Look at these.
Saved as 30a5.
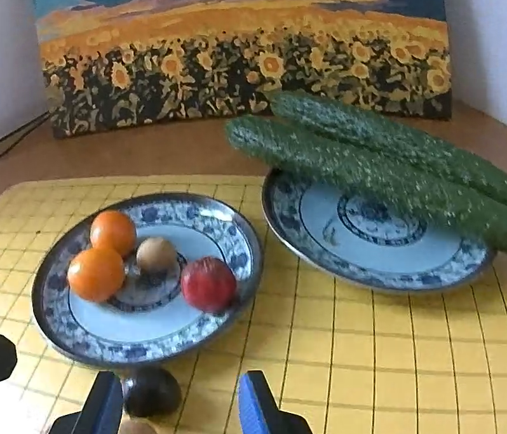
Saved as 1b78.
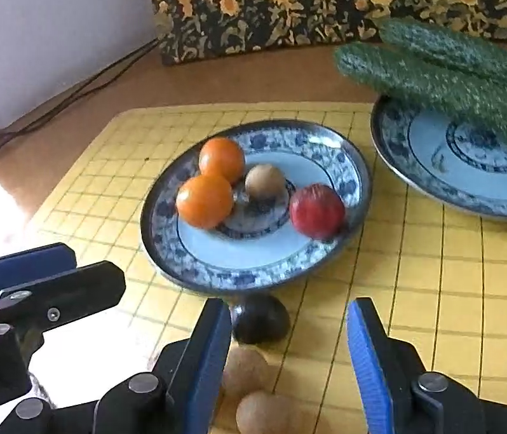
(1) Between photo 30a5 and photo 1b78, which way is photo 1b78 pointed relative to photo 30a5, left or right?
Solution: Left
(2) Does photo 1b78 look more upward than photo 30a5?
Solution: No
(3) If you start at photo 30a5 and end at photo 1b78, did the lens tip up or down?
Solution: Down
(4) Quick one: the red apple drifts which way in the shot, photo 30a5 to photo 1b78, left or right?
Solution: Right
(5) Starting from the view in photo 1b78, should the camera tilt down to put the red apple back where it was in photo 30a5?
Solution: No
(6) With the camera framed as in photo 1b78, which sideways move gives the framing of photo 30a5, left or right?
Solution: Right
